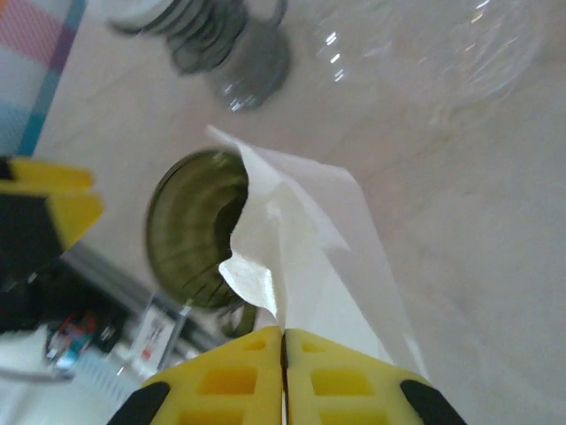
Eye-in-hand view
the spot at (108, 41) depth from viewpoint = 55 cm.
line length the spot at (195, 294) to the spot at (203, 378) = 19 cm.
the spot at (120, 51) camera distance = 54 cm.
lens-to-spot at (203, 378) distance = 7 cm.
